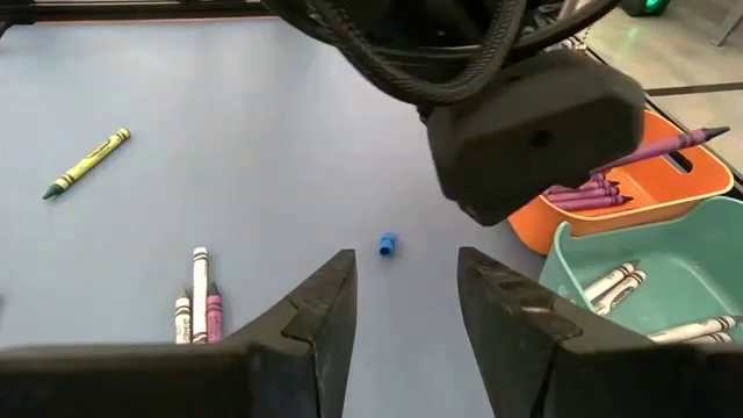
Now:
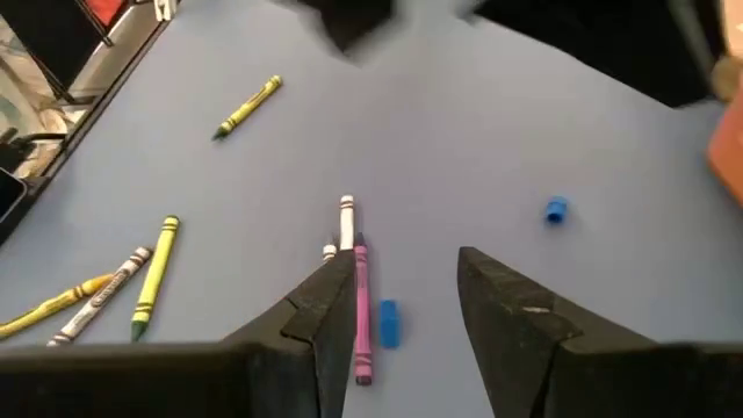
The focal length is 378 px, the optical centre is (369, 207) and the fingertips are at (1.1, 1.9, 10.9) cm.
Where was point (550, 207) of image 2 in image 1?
[382, 241]
